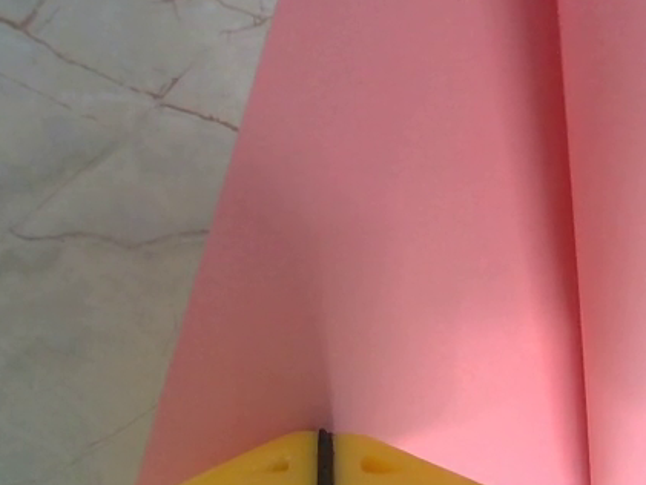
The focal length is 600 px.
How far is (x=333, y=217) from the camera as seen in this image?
0.079 metres

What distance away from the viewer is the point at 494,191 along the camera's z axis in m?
0.087

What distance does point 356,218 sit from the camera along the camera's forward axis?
81 millimetres

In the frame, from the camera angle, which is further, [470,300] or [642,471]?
[642,471]

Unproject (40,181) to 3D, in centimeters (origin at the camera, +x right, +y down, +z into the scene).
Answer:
(-3.1, -0.7, 6.5)

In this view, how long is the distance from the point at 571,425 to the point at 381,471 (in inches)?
2.04

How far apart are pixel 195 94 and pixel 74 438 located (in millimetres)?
47

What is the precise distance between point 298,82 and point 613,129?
0.050m

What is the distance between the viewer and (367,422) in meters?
0.095

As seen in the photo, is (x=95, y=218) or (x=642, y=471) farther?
(x=642, y=471)

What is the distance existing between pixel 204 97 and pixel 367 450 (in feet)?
0.168

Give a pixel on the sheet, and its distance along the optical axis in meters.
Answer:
[453, 207], 0.085 meters

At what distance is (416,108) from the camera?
78 millimetres

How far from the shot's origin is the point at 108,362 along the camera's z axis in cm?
7.6

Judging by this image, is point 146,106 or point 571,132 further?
point 571,132

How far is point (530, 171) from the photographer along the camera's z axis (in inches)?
3.46

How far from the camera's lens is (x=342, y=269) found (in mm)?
83

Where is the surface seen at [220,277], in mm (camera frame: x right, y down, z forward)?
(-13, 4, 77)
